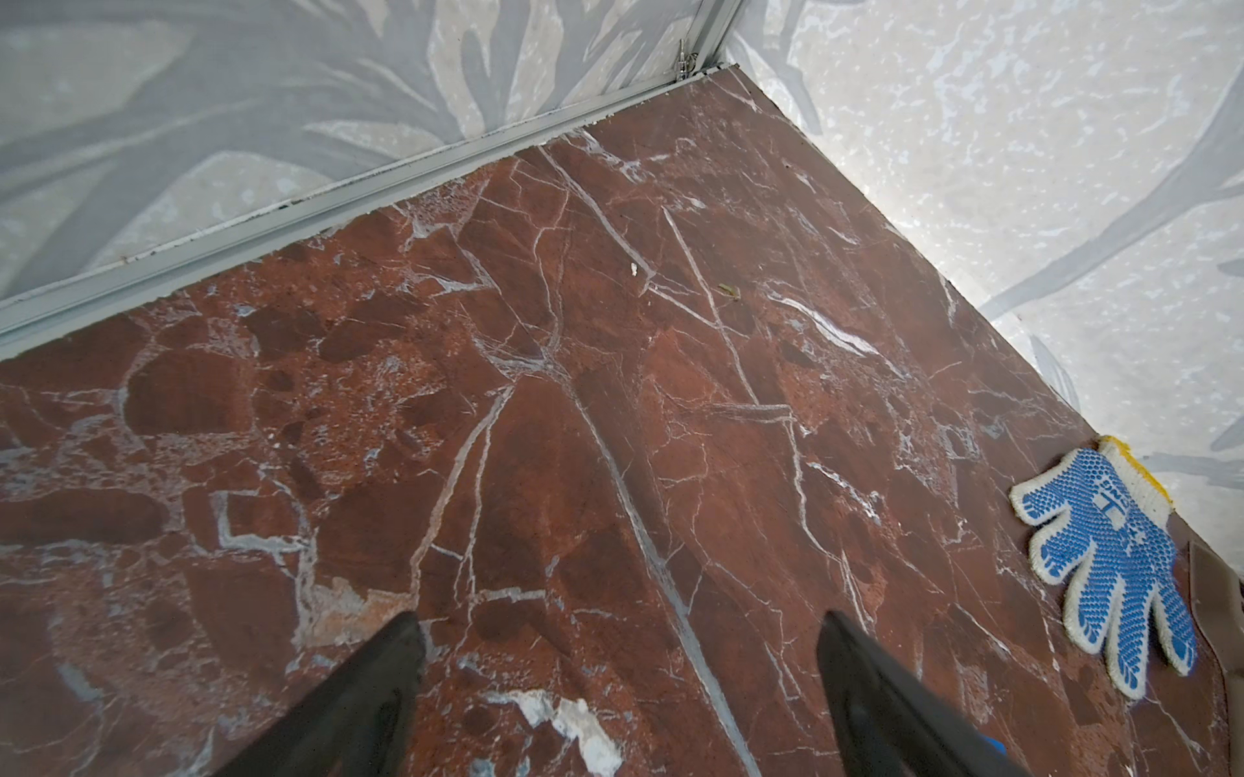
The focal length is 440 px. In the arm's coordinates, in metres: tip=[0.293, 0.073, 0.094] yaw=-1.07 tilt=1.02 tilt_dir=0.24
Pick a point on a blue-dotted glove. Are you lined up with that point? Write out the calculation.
Blue-dotted glove: at (1103, 535)
Going straight down, the gripper lands at: (525, 641)
Offset right in the image ≈ 0.435 m
Offset up in the image ≈ 0.063 m
Image right, in the arm's axes = (cos(yaw), sin(yaw)) = (cos(-1.07), sin(-1.07)) = (0.480, -0.877)
Image up, in the arm's axes = (-sin(yaw), cos(yaw)) = (0.877, 0.480)
Move = offset right × image right + offset up × image up = 0.435 × (0.480, -0.877) + 0.063 × (0.877, 0.480) = (0.264, -0.351) m
Goal = tip + move = (0.293, 0.073) + (0.264, -0.351) = (0.557, -0.278) m
Length of the move = √(0.264² + (-0.351)²) = 0.439 m
Lined up (within 0.02 m)? 0.439 ≥ 0.02, so no
